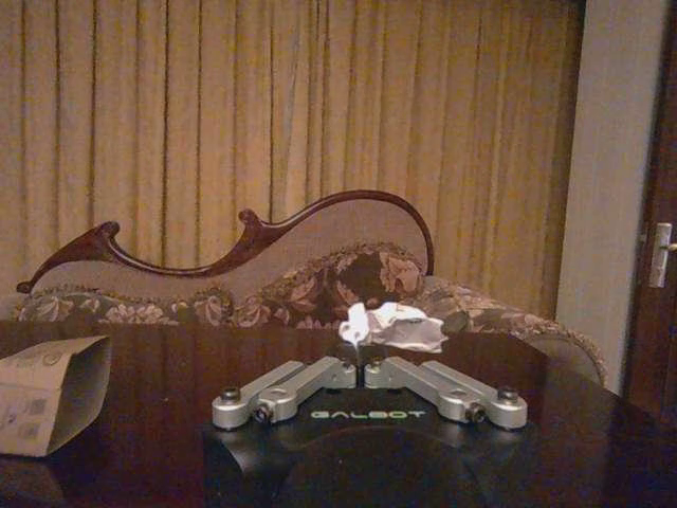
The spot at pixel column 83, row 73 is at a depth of two hundred five centimetres.
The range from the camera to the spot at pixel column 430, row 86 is two hundred twenty-seven centimetres.
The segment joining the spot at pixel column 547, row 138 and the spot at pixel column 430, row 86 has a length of seventy-seven centimetres.
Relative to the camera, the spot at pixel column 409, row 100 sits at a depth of two hundred twenty-seven centimetres.
